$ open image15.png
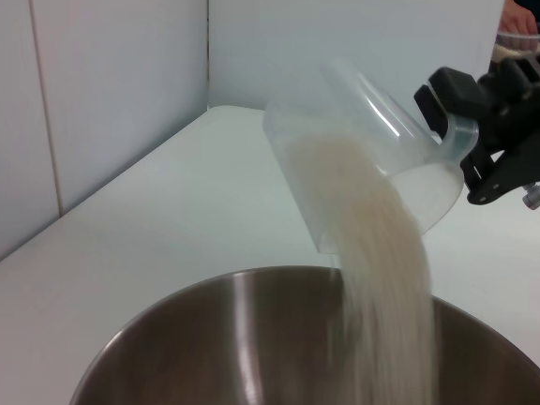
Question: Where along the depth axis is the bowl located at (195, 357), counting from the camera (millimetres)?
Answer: 321

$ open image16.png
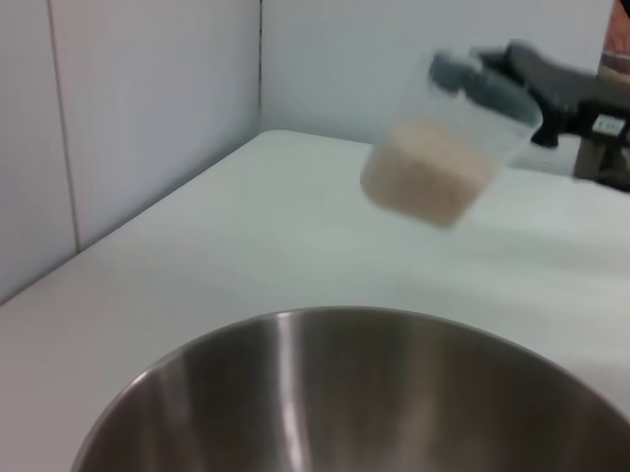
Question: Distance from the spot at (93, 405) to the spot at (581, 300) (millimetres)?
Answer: 367

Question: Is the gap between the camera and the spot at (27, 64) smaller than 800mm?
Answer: yep

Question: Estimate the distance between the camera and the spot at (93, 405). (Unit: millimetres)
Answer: 410

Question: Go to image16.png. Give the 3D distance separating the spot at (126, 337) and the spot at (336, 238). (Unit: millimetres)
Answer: 217

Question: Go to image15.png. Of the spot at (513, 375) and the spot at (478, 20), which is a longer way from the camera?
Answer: spot at (478, 20)

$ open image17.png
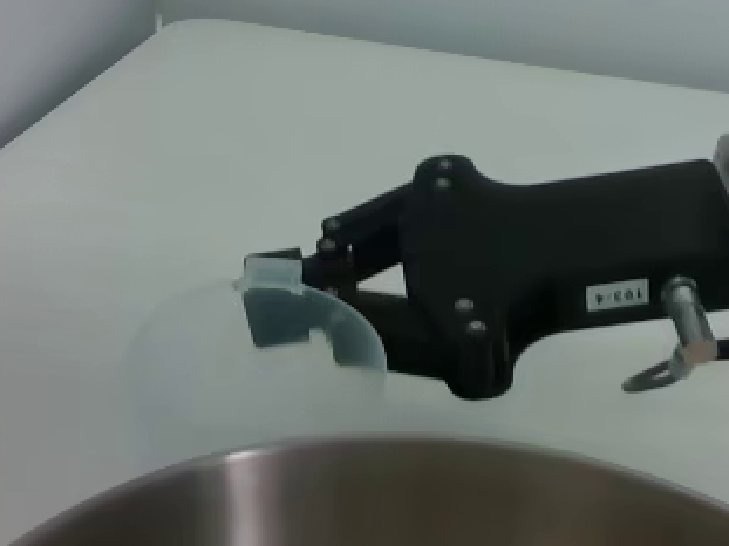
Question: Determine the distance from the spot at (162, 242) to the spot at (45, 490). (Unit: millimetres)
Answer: 173

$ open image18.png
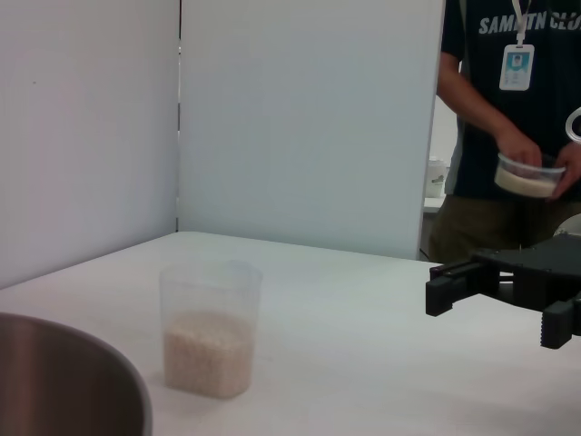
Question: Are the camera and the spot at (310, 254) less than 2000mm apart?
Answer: yep

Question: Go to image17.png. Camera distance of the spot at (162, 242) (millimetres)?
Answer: 606

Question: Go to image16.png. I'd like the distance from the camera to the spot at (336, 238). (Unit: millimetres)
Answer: 615

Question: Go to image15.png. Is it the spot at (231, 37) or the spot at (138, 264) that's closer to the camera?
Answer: spot at (138, 264)

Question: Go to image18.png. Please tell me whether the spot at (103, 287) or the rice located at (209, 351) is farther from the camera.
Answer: spot at (103, 287)

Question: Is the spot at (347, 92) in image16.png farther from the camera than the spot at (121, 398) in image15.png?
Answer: yep

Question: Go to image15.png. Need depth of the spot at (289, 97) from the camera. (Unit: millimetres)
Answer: 851

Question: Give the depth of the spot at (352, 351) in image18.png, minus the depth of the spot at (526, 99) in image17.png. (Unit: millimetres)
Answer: -309

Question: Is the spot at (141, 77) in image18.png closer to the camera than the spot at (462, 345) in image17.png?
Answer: nope

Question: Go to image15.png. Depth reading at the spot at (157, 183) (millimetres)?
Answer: 628

